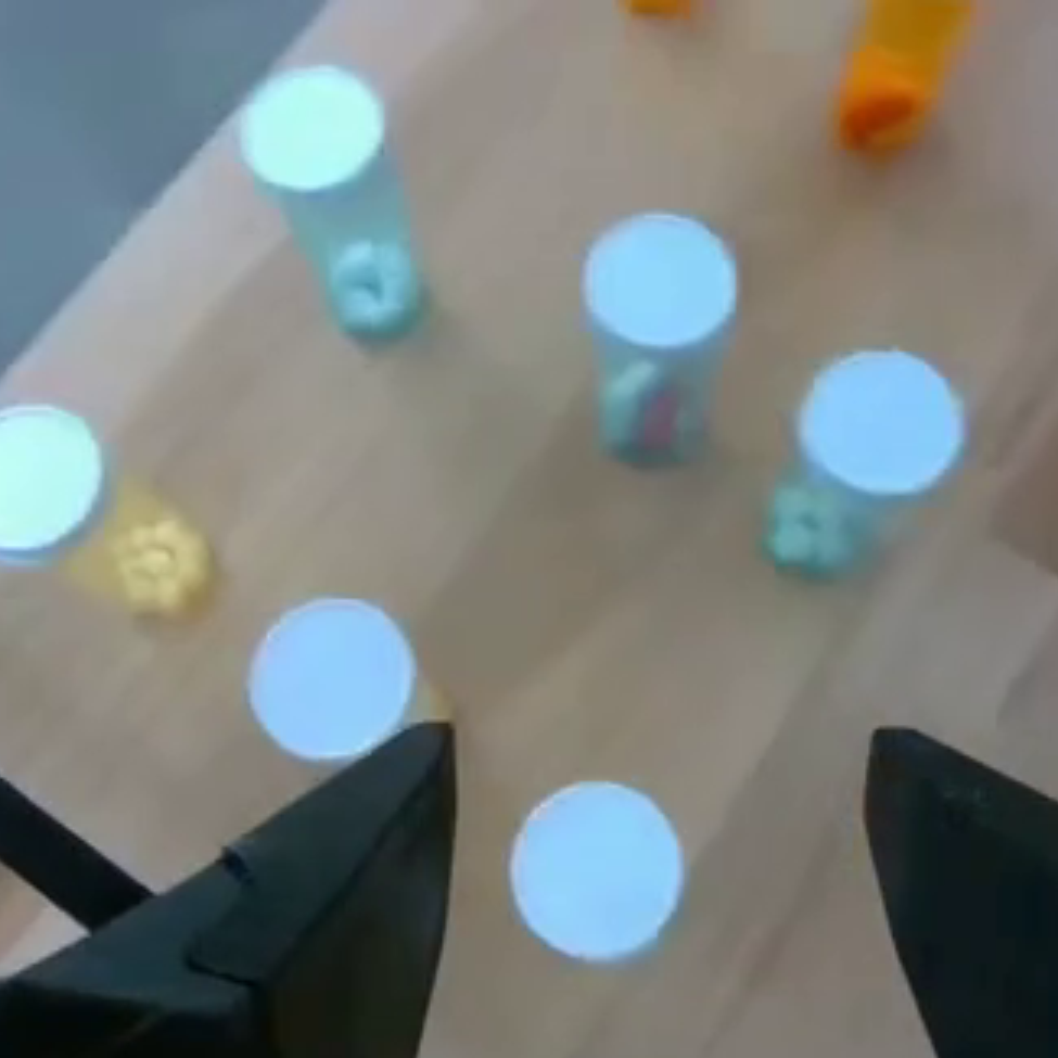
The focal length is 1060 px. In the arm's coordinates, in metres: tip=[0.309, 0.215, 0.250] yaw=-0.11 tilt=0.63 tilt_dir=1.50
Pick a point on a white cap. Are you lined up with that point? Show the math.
White cap: at (597, 848)
Spot straight below the gripper: (662, 818)
Error right in the picture ≈ -0.010 m
Error up in the picture ≈ -0.005 m
Picture right, in the arm's axes = (cos(yaw), sin(yaw)) = (cos(-0.11), sin(-0.11)) = (0.994, -0.110)
Picture up, in the arm's axes = (-sin(yaw), cos(yaw)) = (0.110, 0.994)
Move = error right × picture right + error up × picture up = -0.010 × (0.994, -0.110) + (-0.005) × (0.110, 0.994) = (-0.010, -0.004) m
Target = tip + move = (0.309, 0.215) + (-0.010, -0.004) = (0.299, 0.211) m
Distance to move = √((-0.010)² + (-0.004)²) = 0.011 m
Lined up (within 0.02 m)? 0.011 < 0.02, so yes
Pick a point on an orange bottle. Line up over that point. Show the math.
Orange bottle: at (893, 109)
Spot straight below the gripper: (662, 818)
Error right in the picture ≈ 0.059 m
Error up in the picture ≈ 0.166 m
Picture right, in the arm's axes = (cos(yaw), sin(yaw)) = (cos(-0.11), sin(-0.11)) = (0.994, -0.110)
Picture up, in the arm's axes = (-sin(yaw), cos(yaw)) = (0.110, 0.994)
Move = error right × picture right + error up × picture up = 0.059 × (0.994, -0.110) + 0.166 × (0.110, 0.994) = (0.077, 0.159) m
Target = tip + move = (0.309, 0.215) + (0.077, 0.159) = (0.386, 0.374) m
Distance to move = √(0.077² + 0.159²) = 0.177 m
Lined up before moving (within 0.02 m)? 0.177 ≥ 0.02, so no
